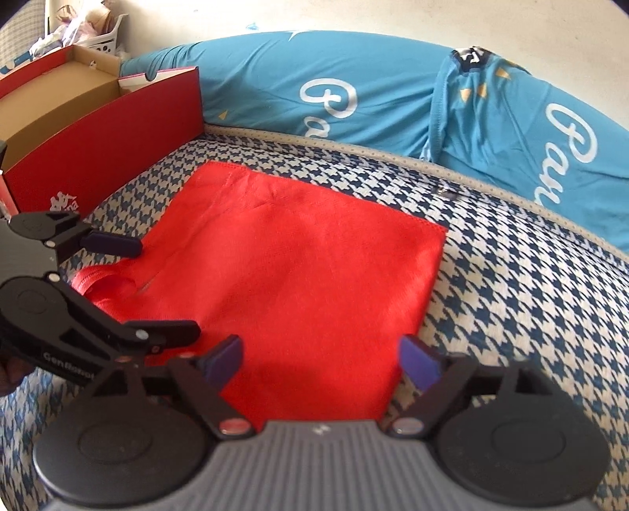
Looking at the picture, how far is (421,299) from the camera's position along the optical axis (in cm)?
18.0

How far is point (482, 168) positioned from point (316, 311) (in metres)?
0.268

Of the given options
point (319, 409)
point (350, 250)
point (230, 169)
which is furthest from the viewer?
point (230, 169)

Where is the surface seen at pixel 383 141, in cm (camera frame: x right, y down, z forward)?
(7.8, -16.2, 33.6)

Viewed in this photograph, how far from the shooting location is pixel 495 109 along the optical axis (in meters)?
0.258

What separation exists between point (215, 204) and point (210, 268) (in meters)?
0.066

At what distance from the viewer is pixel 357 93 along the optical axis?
1.057ft

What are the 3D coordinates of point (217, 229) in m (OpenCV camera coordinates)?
(-0.083, -0.033, 0.221)

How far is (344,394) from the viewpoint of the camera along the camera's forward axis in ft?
0.479

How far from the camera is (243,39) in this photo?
353mm

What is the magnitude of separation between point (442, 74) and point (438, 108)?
0.047 metres

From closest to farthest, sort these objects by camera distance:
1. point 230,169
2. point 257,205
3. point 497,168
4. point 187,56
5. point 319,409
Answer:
point 319,409 → point 257,205 → point 230,169 → point 497,168 → point 187,56

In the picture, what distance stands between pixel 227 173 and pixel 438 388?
9.66 inches

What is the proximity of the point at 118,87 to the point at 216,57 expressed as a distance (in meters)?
0.236

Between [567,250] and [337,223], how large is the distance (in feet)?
0.875

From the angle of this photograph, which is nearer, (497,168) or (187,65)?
(497,168)

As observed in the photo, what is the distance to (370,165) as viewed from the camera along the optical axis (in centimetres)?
33.7

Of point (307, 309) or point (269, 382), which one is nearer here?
point (269, 382)

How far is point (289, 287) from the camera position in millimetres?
188

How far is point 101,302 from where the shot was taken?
171 mm

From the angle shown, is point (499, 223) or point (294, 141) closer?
point (499, 223)

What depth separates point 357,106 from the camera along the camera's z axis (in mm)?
330

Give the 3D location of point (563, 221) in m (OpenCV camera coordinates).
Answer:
(0.284, -0.058, 0.253)
